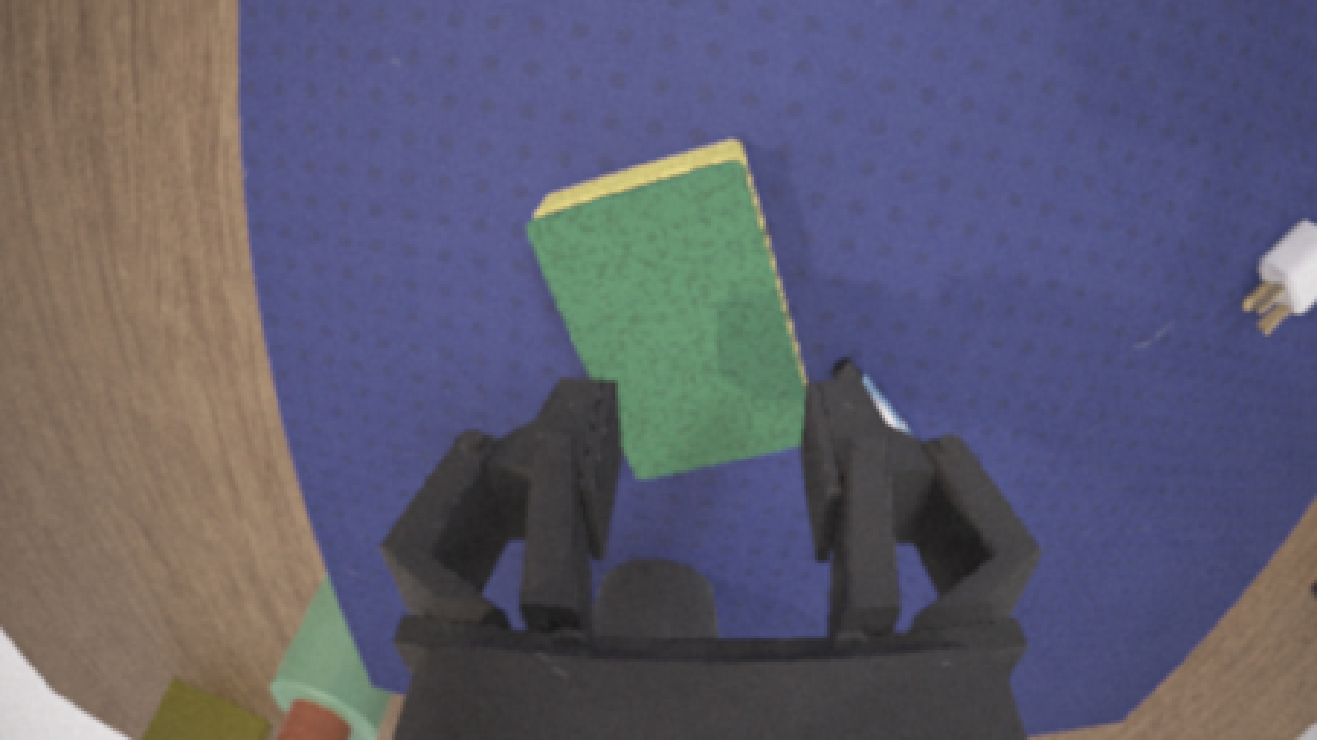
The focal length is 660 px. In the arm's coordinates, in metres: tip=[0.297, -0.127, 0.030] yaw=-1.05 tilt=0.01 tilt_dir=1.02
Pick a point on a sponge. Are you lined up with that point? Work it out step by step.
Sponge: at (677, 309)
Going straight down, the gripper lands at: (713, 281)
Gap right in the image: about -0.011 m
Gap up in the image: about -0.009 m
Image right, in the arm's axes = (cos(yaw), sin(yaw)) = (cos(-1.05), sin(-1.05)) = (0.498, -0.867)
Image up, in the arm's axes = (-sin(yaw), cos(yaw)) = (0.867, 0.498)
Move = gap right * image right + gap up * image up = -0.011 * (0.498, -0.867) + (-0.009) * (0.867, 0.498) = (-0.013, 0.005) m
Goal = tip + move = (0.297, -0.127) + (-0.013, 0.005) = (0.284, -0.122) m
Distance to move = sqrt((-0.013)^2 + 0.005^2) = 0.014 m
Lined up (within 0.02 m)? 0.014 < 0.02, so yes
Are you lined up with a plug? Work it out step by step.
Plug: at (1295, 274)
Going straight down, the gripper lands at: (713, 281)
Gap right in the image: about 0.234 m
Gap up in the image: about 0.006 m
Image right, in the arm's axes = (cos(yaw), sin(yaw)) = (cos(-1.05), sin(-1.05)) = (0.498, -0.867)
Image up, in the arm's axes = (-sin(yaw), cos(yaw)) = (0.867, 0.498)
Move = gap right * image right + gap up * image up = 0.234 * (0.498, -0.867) + 0.006 * (0.867, 0.498) = (0.122, -0.200) m
Goal = tip + move = (0.297, -0.127) + (0.122, -0.200) = (0.419, -0.327) m
Distance to move = sqrt(0.122^2 + (-0.200)^2) = 0.234 m
Lined up (within 0.02 m)? 0.234 >= 0.02, so no
